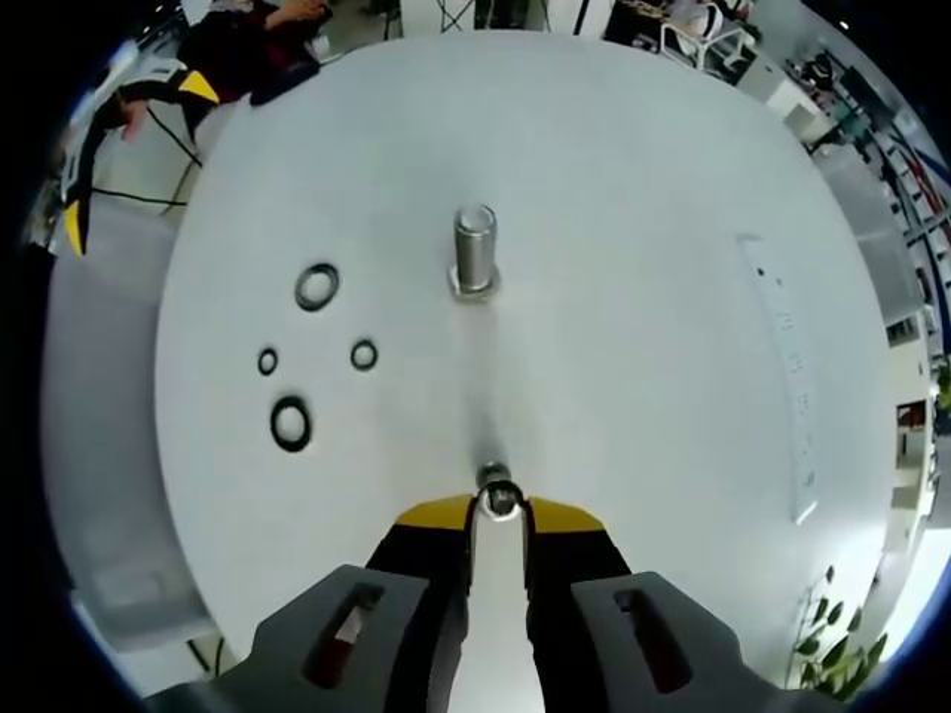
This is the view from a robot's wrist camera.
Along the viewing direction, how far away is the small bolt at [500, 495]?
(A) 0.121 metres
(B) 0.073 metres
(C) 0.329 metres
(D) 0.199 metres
A
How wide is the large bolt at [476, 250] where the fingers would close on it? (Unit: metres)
0.018 metres.
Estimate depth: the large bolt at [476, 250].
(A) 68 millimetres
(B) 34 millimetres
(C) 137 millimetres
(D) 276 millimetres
C
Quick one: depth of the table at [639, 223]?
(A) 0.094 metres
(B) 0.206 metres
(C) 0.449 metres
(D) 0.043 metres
B
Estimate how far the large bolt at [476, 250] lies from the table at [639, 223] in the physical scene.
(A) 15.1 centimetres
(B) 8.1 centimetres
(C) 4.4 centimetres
A
